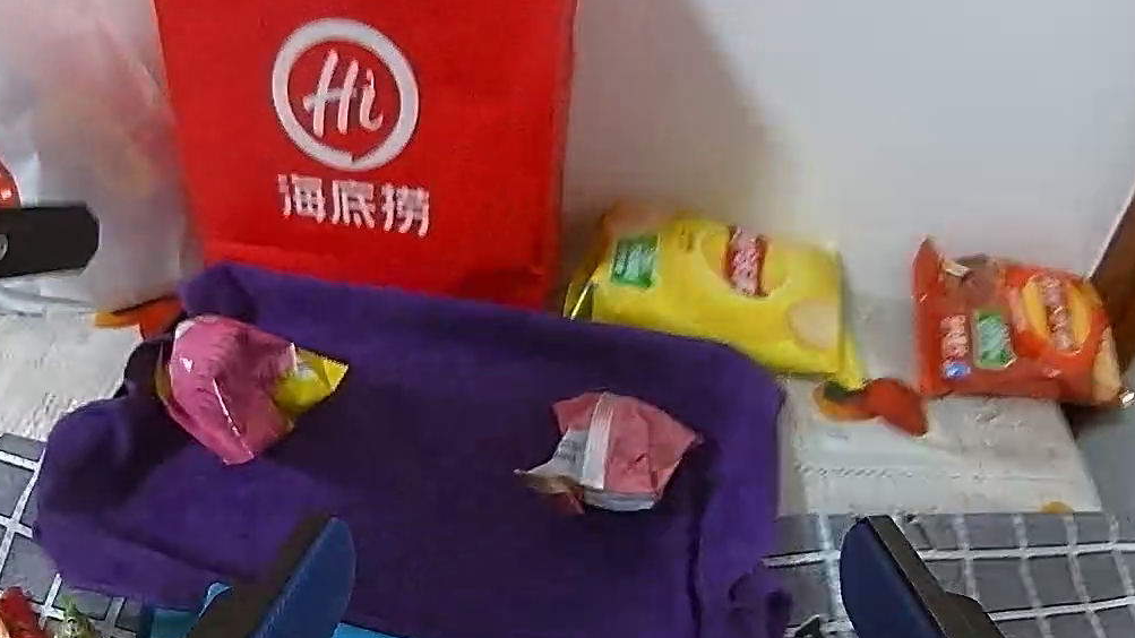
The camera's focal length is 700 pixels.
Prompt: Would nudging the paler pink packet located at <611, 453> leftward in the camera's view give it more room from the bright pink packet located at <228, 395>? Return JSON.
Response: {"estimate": "no"}

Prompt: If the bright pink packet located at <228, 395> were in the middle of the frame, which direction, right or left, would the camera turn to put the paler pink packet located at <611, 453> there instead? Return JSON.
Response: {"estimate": "right"}

